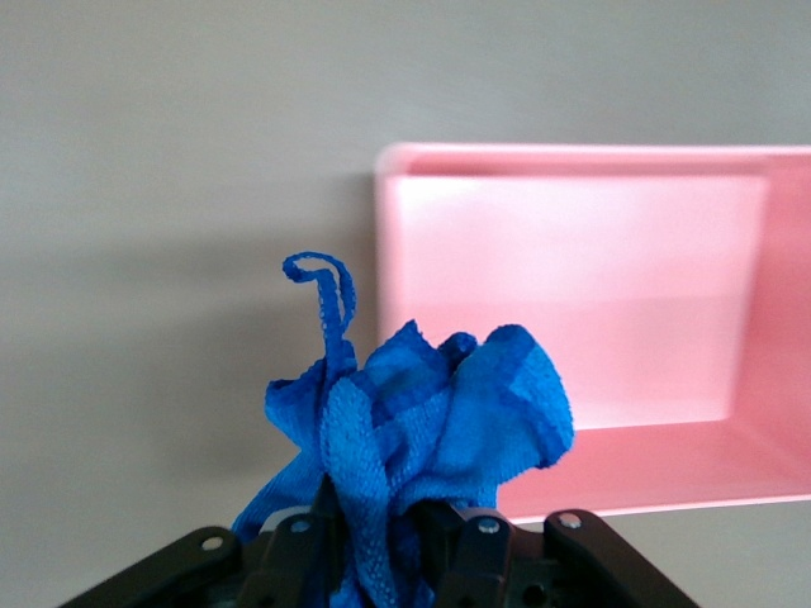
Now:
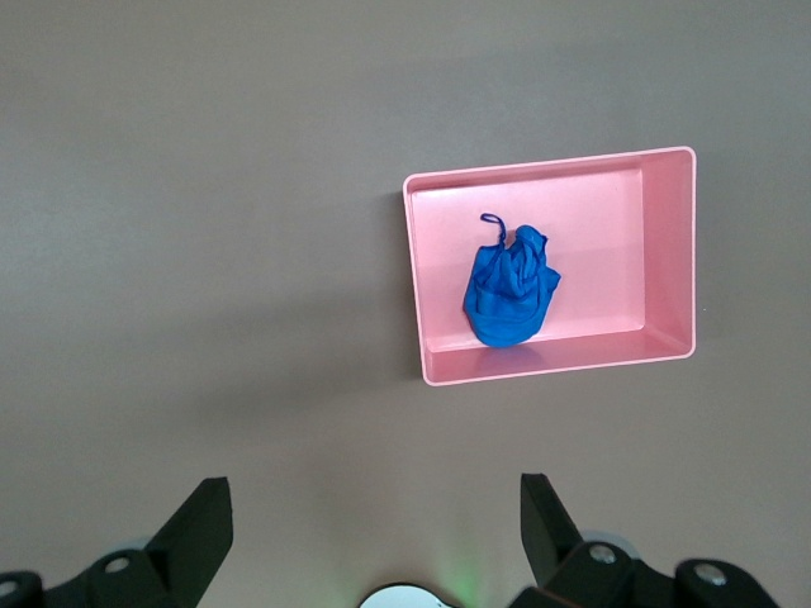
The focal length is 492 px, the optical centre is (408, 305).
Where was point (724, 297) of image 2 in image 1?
out of view
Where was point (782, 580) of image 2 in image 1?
out of view
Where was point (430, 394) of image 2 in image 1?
hidden
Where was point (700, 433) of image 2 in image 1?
[775, 565]
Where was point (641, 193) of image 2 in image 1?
[762, 212]
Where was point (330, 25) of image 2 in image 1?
out of view
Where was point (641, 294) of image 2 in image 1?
[730, 369]
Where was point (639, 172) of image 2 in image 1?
[761, 182]
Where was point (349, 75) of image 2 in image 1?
out of view
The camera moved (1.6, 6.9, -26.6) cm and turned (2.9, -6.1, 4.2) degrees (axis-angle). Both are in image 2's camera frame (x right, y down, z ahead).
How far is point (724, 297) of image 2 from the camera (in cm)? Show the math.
Same point in image 1: out of view, so can't triangulate
Depth ≈ 65.3 cm
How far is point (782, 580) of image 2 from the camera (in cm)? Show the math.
Same point in image 1: out of view, so can't triangulate
Depth ≈ 74.2 cm
